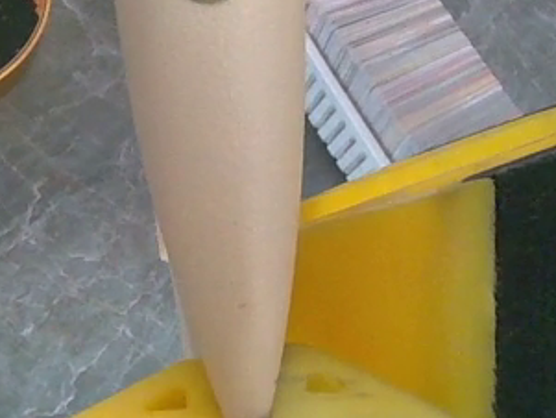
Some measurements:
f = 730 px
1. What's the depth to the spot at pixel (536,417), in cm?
That's 7.7cm.
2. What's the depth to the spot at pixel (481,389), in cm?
Roughly 7.8cm from the viewpoint.
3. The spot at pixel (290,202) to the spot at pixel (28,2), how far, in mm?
Straight line: 287mm.
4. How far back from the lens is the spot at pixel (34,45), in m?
Around 0.314m.
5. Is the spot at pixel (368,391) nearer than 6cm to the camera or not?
nope
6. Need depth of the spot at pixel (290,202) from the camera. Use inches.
It's about 3.0in away.
